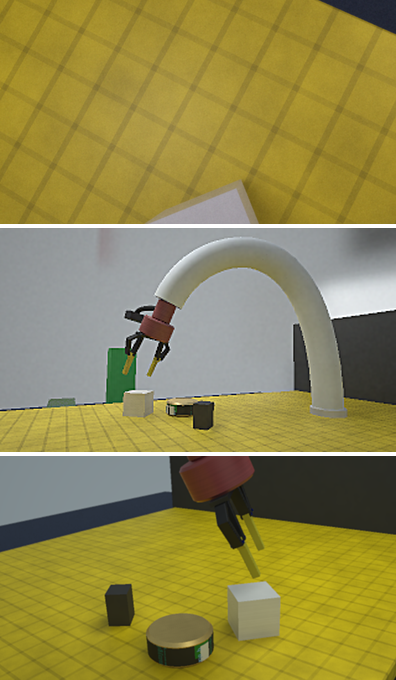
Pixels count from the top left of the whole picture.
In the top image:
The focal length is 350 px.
How far is the spot at pixel (137, 179) from where the picture was taken, in centimetres?
Approx. 25.4 cm
How far is the spot at pixel (348, 154) from where the picture was taken, in centimetres?
Approx. 23.2 cm
How far is the spot at pixel (198, 125) from where the picture was taken, in centimetres?
Approx. 25.1 cm
How far is the spot at pixel (353, 66) from where the picture was taken, in centimetres?
Approx. 23.8 cm
How far is the spot at pixel (20, 216) from where the picture was taken, in centimetres?
Approx. 26.6 cm
How far is the spot at pixel (241, 105) from where the picture was taken, in centimetres?
Approx. 24.8 cm
Where along the depth axis is the spot at pixel (117, 183), counting from the camera, in centimetres?
Approx. 25.7 cm
How far do you reckon the spot at pixel (241, 105) is from the spot at pixel (348, 154), in centimetres?
Approx. 8.1 cm
